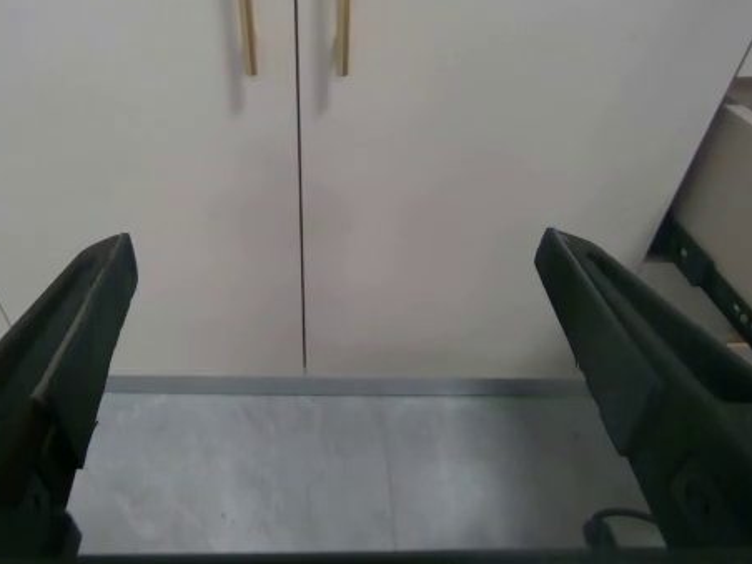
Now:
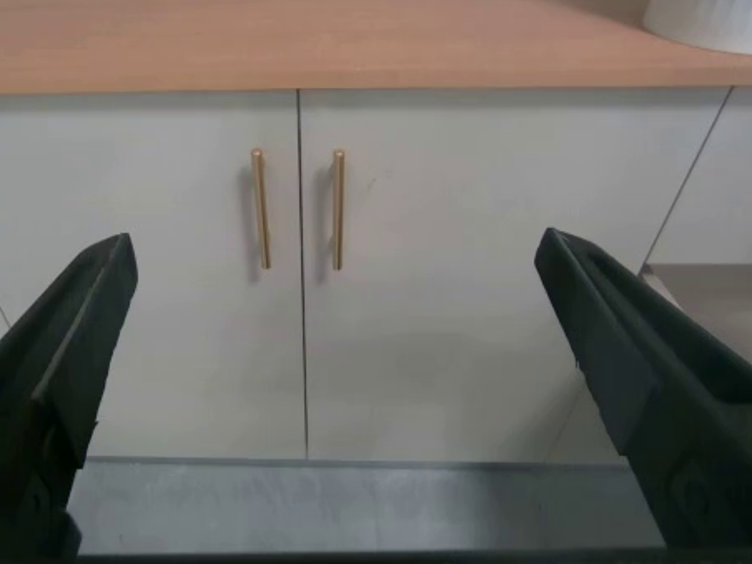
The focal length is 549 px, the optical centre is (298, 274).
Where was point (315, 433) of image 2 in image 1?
[314, 338]
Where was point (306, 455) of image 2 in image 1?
[305, 370]
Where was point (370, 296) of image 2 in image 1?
[382, 131]
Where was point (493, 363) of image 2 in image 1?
[530, 234]
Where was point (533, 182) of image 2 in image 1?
out of view
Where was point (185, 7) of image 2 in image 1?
out of view
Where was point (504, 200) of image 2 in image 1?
out of view
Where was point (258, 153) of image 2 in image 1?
out of view
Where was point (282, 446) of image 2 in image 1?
[275, 357]
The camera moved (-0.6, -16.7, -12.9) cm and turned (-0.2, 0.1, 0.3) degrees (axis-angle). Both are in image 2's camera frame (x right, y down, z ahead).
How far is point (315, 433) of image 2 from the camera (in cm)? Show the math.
Match in image 1: (314, 338)
Lens distortion: small
Corrected for the turn = (314, 338) rotated by (0.2, -0.1, -0.3) degrees = (313, 336)
Parallax in y = 336 − 433 = -97 px
Pixels from centre = 336 − 274 = 62 px
Depth = (focal length × move down − pixels from centre × move ahead) ÷ parallax = (549 × (-16.7) − 62 × (-12.9)) ÷ (-97) = (-9168.3 − (-799.8)) ÷ (-97) = -8368.5 ÷ (-97) = 86.3 cm
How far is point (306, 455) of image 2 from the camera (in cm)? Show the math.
Match in image 1: (305, 370)
Lens distortion: small
Corrected for the turn = (305, 370) rotated by (0.2, -0.1, -0.3) degrees = (305, 368)
Parallax in y = 368 − 455 = -87 px
Pixels from centre = 368 − 274 = 94 px
Depth = (focal length × move down − pixels from centre × move ahead) ÷ parallax = (549 × (-16.7) − 94 × (-12.9)) ÷ (-87) = (-9168.3 − (-1212.6)) ÷ (-87) = -7955.7 ÷ (-87) = 91.4 cm
